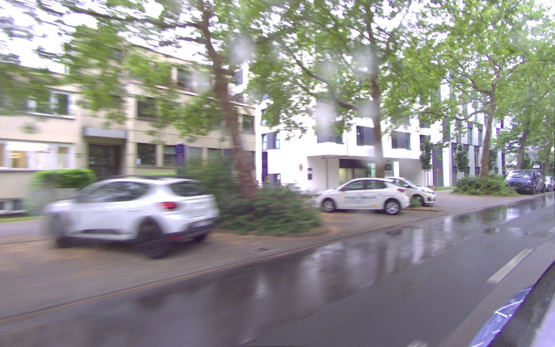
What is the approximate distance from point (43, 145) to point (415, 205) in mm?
18413

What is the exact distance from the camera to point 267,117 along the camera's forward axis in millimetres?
21545

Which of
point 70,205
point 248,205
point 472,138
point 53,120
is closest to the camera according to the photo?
point 70,205

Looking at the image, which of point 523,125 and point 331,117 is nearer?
point 331,117

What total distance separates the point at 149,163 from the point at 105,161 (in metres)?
3.65

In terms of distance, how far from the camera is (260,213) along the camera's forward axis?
317 inches

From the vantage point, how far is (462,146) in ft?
126

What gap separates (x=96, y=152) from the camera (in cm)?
2181

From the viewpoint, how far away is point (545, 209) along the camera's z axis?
1305cm

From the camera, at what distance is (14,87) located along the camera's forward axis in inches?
330

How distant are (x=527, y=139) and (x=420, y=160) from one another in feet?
39.2

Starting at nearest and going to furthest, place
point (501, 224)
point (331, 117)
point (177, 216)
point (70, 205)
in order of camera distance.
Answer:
1. point (177, 216)
2. point (70, 205)
3. point (501, 224)
4. point (331, 117)

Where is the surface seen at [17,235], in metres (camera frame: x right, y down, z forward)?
(-6.77, 1.65, 7.58)

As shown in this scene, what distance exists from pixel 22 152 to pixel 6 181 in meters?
6.86

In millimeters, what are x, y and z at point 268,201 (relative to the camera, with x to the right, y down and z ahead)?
(-133, 810, 7711)

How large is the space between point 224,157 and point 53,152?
51.9 feet

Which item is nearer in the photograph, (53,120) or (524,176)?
(53,120)

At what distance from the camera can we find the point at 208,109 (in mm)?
13266

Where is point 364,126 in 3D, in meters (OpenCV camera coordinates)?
(10.06, -4.64, 31.92)

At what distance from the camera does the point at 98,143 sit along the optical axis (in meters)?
17.5

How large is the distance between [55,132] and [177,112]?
747cm

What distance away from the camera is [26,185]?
47.6 ft
